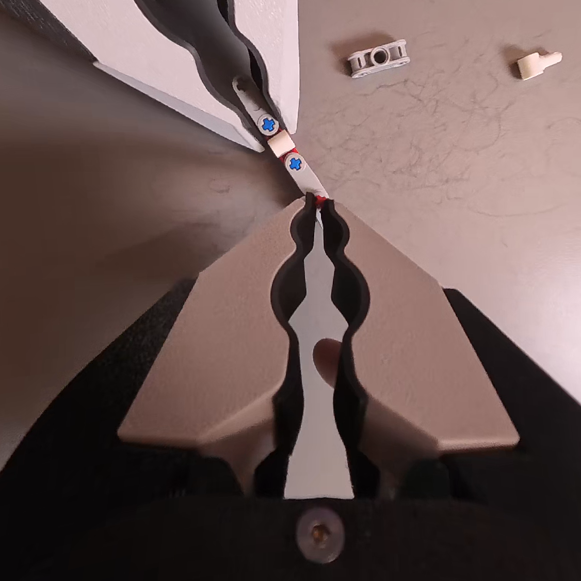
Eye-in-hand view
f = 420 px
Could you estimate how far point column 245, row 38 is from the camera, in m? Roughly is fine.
0.12 meters
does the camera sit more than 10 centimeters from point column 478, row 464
No
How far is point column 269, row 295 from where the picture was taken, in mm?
93 millimeters
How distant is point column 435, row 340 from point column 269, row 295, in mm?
36 millimeters
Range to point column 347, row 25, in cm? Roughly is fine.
15 centimeters
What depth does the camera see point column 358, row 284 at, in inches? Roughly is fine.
4 inches
